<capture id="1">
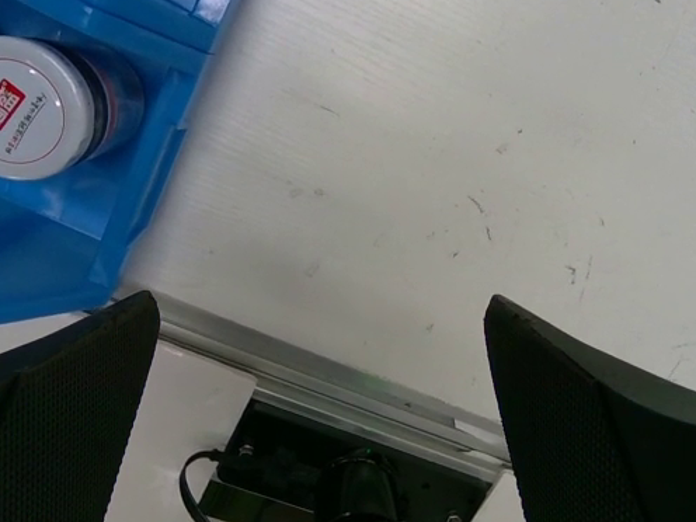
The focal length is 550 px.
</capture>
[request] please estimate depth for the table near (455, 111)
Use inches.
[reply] 13.3 inches.
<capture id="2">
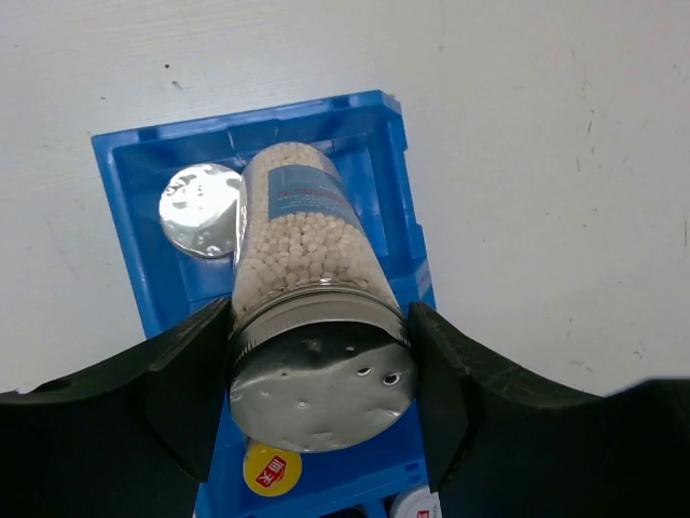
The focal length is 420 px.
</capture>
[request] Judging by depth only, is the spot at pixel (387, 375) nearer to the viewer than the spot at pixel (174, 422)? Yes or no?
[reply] No.
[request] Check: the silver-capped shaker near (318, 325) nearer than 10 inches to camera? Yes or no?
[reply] Yes.
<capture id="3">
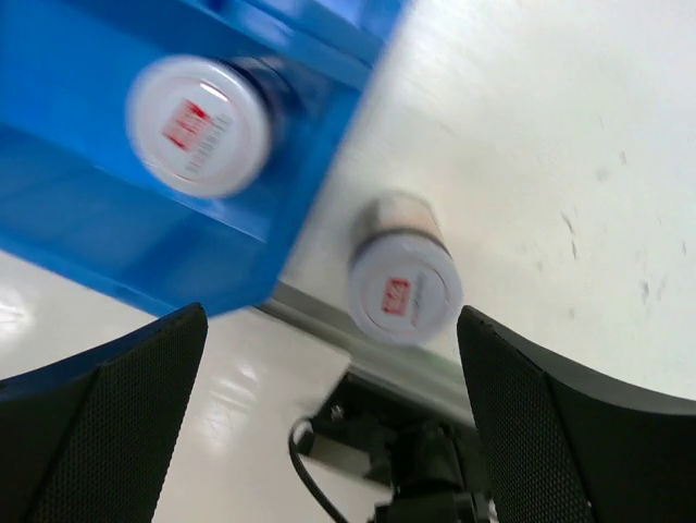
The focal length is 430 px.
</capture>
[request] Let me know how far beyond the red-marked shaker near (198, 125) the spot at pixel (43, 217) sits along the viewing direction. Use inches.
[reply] 1.4 inches.
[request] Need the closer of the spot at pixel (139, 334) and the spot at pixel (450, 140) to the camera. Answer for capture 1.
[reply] The spot at pixel (139, 334).
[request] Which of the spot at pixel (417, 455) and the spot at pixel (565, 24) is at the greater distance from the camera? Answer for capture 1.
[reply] The spot at pixel (417, 455).
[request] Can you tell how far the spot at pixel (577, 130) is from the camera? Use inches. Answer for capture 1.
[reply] 13.6 inches.
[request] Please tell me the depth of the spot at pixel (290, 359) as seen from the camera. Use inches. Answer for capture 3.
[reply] 14.0 inches.
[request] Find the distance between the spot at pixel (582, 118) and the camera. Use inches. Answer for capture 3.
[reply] 10.6 inches.
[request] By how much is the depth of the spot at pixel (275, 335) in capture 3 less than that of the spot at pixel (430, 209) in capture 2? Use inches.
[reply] 3.8 inches.
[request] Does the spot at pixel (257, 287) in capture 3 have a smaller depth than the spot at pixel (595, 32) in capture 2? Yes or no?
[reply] Yes.
